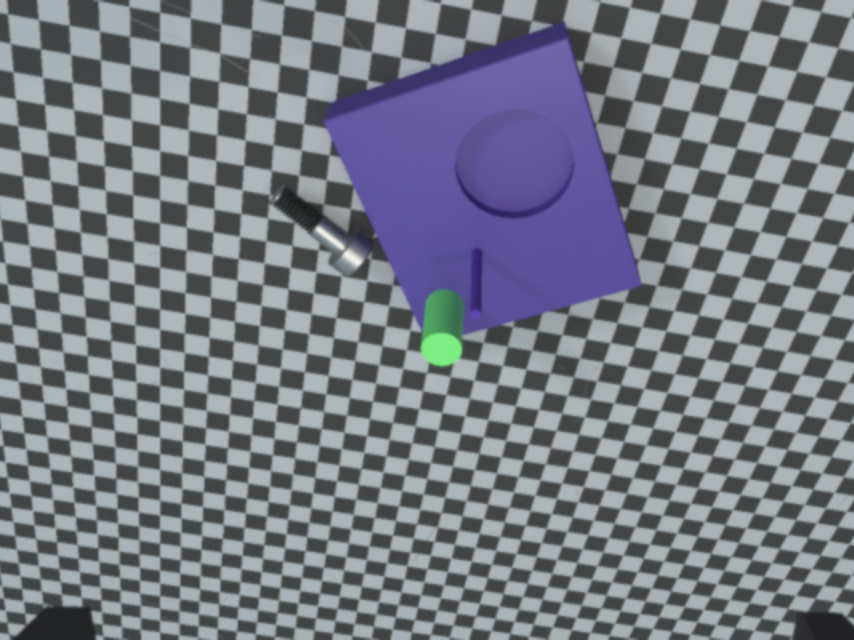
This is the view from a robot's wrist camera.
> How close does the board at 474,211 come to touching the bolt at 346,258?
0.4 centimetres
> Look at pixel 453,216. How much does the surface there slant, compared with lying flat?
0°
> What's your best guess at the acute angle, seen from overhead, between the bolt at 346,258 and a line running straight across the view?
42°
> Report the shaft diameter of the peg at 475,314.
0.4 centimetres
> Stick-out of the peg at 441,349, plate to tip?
2.9 centimetres
